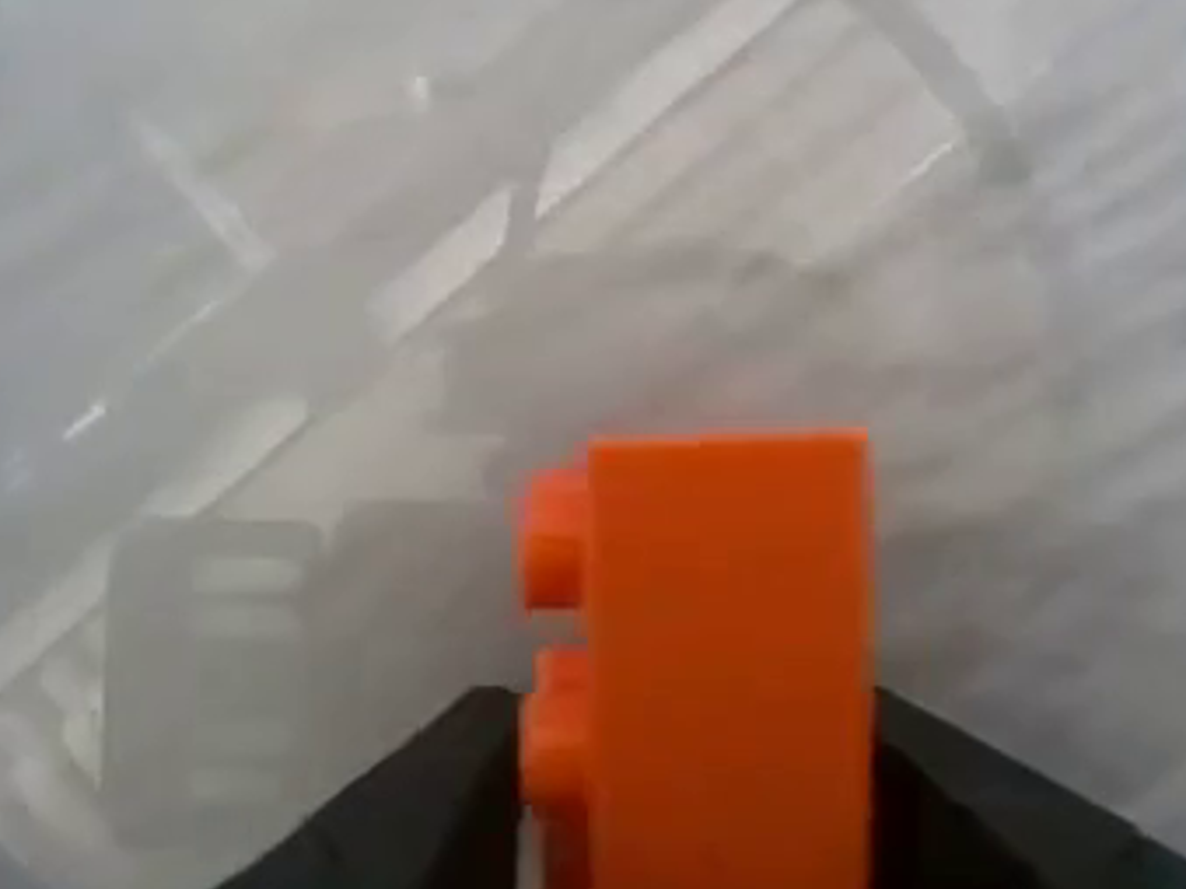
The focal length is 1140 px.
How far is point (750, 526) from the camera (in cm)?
7.3
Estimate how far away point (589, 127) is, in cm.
10.0
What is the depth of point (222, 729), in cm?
10.9
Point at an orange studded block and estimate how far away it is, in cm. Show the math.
Pixel: (697, 719)
Opposite edges: (530, 799), (869, 799)
Apparent span = 869 - 530 = 339 px
Real span: about 2.2 cm
Depth = focal length * real span / apparent span = 1140 * 2.2 / 339 = 7.4 cm
